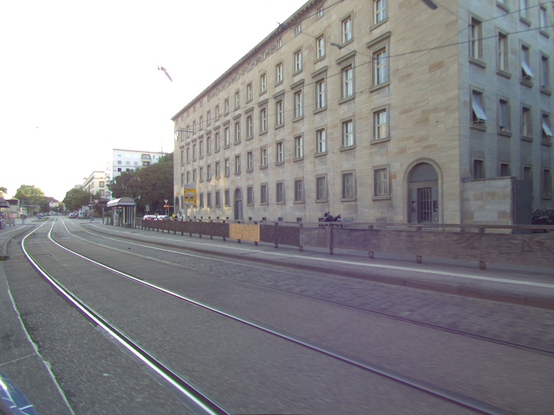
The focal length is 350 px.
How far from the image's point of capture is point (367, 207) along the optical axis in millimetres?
26320

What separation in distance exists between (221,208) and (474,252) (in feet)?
143

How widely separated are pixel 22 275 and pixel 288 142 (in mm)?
28684

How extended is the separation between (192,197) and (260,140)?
19475mm

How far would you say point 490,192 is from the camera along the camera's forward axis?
19297 millimetres

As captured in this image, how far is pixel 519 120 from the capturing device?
2463 cm

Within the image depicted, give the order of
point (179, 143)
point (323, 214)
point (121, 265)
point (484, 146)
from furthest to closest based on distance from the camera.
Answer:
point (179, 143), point (323, 214), point (484, 146), point (121, 265)

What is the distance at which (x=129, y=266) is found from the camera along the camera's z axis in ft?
33.3

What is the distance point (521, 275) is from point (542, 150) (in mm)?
25175

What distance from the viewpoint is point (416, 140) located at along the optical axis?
22.8m

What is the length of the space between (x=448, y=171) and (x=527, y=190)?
4.02m

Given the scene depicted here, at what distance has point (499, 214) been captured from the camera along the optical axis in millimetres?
18858

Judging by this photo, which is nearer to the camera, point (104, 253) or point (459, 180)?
point (104, 253)

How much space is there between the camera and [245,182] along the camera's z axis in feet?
142

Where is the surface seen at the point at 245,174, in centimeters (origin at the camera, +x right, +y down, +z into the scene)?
(-400, -397, 4316)

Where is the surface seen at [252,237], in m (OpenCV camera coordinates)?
(-1.01, 1.22, 14.41)

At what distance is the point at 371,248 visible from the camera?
9812 millimetres

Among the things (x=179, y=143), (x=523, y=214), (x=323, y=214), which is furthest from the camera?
(x=179, y=143)

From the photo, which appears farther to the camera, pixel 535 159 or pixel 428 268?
pixel 535 159

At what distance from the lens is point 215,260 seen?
11.3 meters

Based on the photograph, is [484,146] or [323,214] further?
[323,214]

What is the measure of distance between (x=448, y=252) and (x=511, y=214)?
13091mm

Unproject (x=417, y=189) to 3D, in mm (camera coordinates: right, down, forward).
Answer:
(9257, -1168, 22991)
